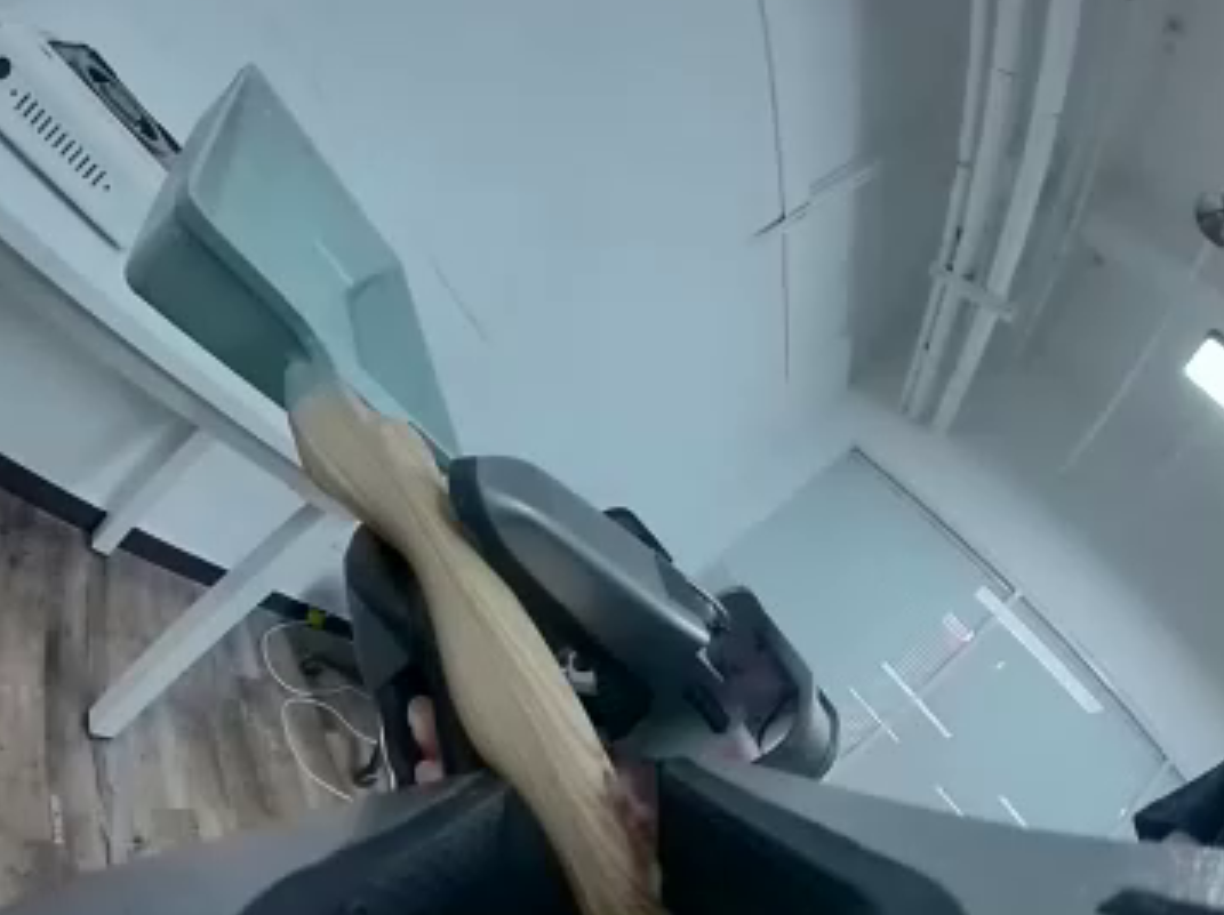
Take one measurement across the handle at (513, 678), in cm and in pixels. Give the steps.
Physical span: about 2.3 cm
Opposite edges: (458, 710), (553, 656)
Span in pixels = sqrt((553 - 458)^2 + (710 - 656)^2) = 109 px
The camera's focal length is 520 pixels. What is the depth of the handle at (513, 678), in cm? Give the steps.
Depth = focal length * physical span / span in pixels = 520 * 2.3 / 109 = 11.0 cm
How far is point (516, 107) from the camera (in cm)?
96.2
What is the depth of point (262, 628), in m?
1.452
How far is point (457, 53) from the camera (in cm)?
82.2
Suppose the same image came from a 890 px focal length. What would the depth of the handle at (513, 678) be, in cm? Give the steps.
Depth = focal length * physical span / span in pixels = 890 * 2.3 / 109 = 18.8 cm
